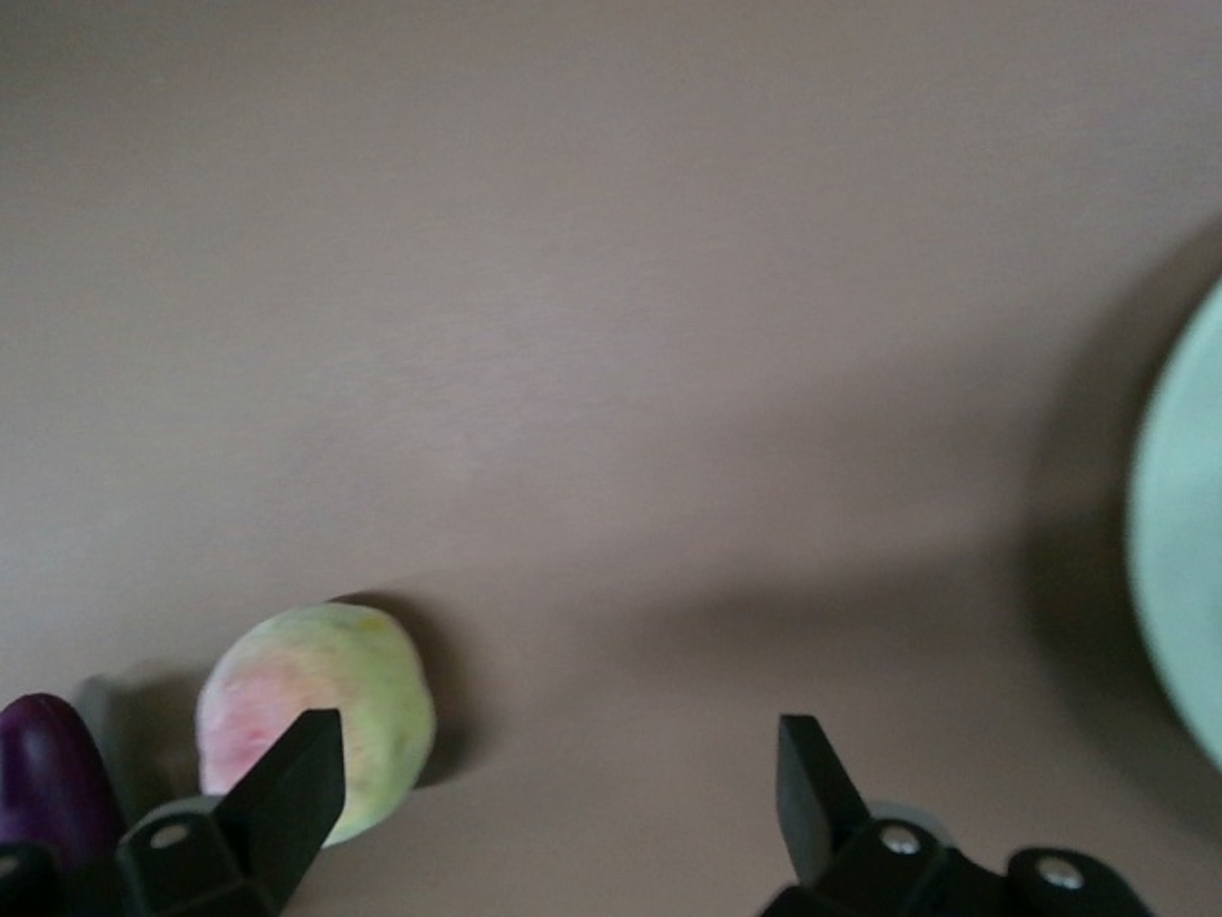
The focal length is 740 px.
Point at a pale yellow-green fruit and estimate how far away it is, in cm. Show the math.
Pixel: (333, 654)
Edges: (214, 668), (424, 759)
Apparent span = √((424 - 214)² + (759 - 668)²) = 229 px
True span ≈ 7.6 cm
Depth = focal length × true span / apparent span = 740 × 7.6 / 229 = 24.6 cm
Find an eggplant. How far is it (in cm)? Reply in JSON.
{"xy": [58, 793], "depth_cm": 27.6}
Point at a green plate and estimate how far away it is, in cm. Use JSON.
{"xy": [1177, 463], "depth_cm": 20.7}
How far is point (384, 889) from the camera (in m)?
0.30
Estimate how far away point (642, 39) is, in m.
0.24
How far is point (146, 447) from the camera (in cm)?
29.7
